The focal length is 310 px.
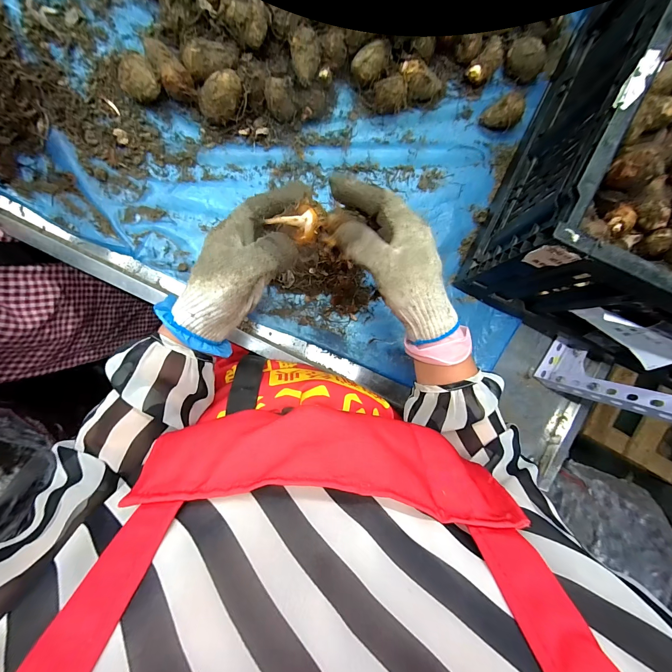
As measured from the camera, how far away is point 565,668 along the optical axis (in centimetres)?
13.0

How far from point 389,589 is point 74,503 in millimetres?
222

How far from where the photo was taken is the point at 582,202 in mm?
248

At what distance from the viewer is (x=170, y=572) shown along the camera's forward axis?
0.15 metres

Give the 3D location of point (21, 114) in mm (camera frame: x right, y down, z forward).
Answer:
(-384, -270, 376)

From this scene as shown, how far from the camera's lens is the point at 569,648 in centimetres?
13.4

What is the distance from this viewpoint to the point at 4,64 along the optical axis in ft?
1.20

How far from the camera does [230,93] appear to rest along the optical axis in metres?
0.38

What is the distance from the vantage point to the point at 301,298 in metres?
0.44

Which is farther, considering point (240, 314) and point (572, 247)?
point (240, 314)

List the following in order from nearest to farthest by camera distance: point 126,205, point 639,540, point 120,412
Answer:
1. point 120,412
2. point 126,205
3. point 639,540

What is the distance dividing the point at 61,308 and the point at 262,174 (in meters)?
0.34

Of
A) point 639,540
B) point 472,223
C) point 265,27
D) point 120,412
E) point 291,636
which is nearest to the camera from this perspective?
point 291,636

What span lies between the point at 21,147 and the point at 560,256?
620 millimetres

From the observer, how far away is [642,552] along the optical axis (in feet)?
2.91

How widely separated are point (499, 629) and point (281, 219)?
0.909 feet

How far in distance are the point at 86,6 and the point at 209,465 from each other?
581 millimetres

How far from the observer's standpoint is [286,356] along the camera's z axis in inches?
16.99

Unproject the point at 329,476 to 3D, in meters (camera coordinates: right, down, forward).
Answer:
(-0.004, 0.084, 0.185)

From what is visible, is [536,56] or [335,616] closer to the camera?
[335,616]

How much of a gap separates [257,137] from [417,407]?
0.40 meters

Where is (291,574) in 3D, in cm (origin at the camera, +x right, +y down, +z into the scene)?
(-2.2, 12.0, 15.5)

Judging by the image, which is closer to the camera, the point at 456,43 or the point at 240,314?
the point at 240,314
